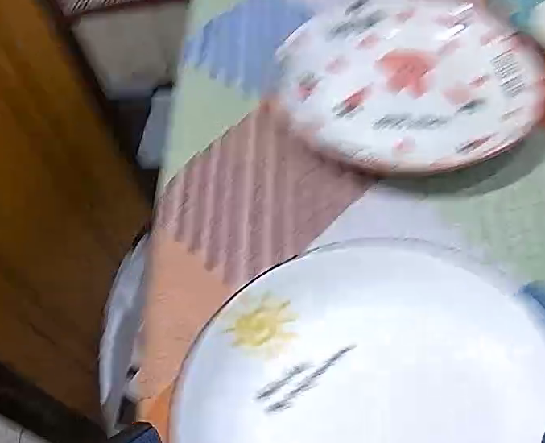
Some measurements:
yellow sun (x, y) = 261,325
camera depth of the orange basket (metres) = Not in frame.
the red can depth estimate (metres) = Not in frame.
